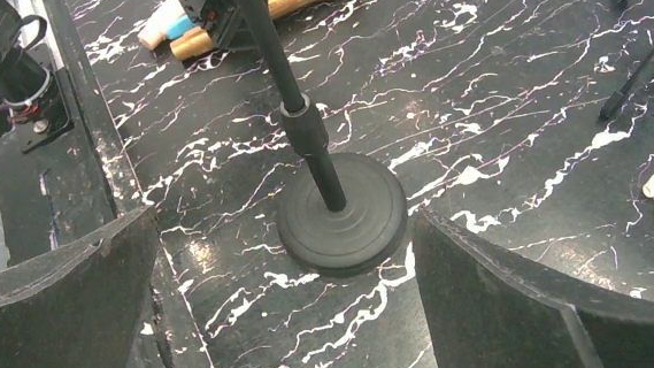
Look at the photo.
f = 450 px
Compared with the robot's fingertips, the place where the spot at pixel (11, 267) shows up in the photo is lower.
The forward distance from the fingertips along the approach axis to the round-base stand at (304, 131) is 10.5 centimeters.
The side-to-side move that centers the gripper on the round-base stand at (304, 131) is 1.1 centimeters to the right.
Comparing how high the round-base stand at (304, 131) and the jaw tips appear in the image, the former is higher.
